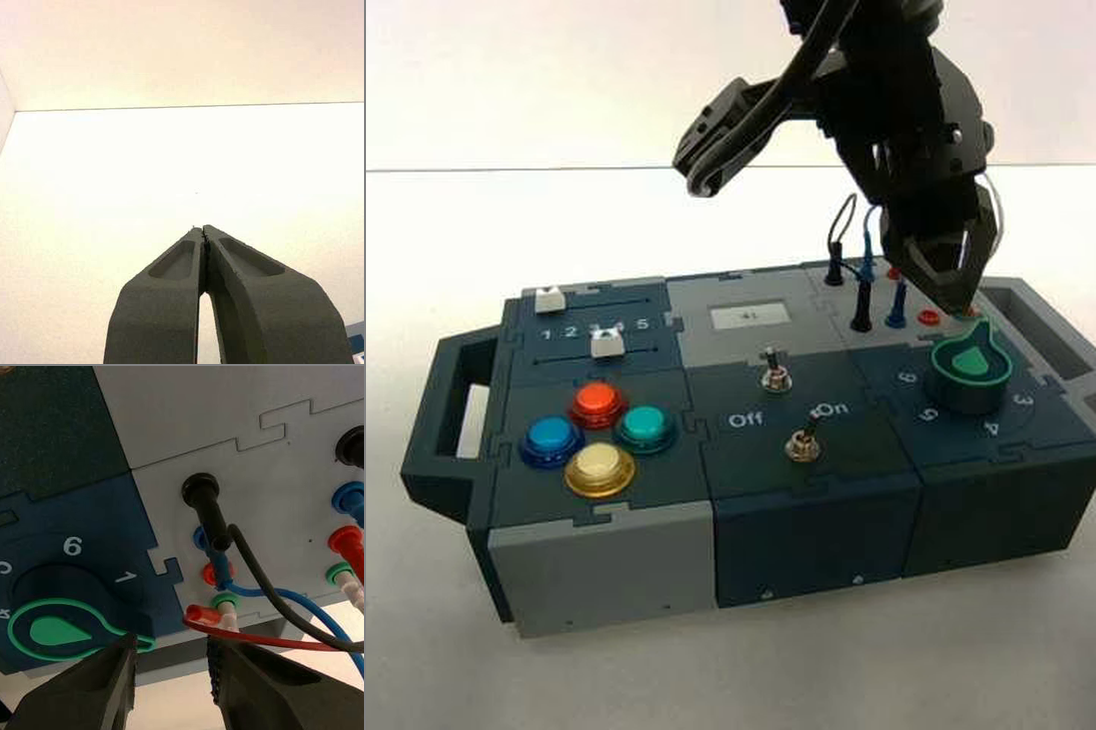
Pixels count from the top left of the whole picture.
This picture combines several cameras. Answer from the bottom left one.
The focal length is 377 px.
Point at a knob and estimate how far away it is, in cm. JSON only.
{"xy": [62, 629], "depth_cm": 16.0}
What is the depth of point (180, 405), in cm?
11.9
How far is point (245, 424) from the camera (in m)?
0.13
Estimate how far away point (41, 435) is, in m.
0.12
